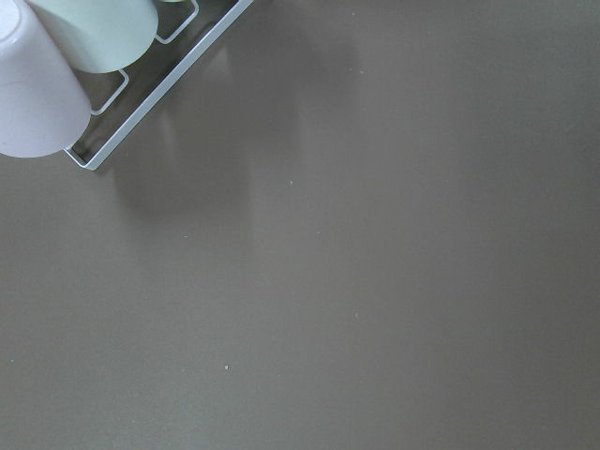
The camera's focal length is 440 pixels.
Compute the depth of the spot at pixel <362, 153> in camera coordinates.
374mm
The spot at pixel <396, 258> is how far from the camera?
365mm
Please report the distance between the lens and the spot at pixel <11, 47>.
249mm
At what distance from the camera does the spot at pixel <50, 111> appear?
289mm
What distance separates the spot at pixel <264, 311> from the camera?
375mm
